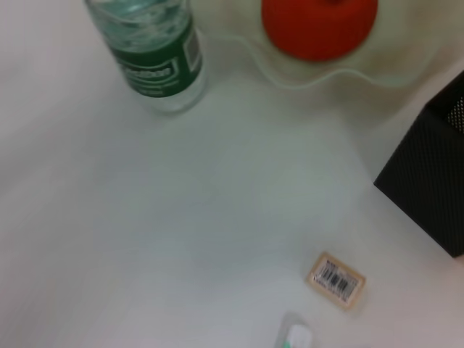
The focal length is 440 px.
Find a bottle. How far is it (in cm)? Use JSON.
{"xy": [156, 59], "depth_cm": 26.8}
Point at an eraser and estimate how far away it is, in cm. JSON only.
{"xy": [335, 278], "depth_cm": 28.3}
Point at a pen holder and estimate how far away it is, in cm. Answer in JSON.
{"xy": [435, 182], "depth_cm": 24.2}
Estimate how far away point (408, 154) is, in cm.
24.5
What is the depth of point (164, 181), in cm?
31.7
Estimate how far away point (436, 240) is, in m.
0.287
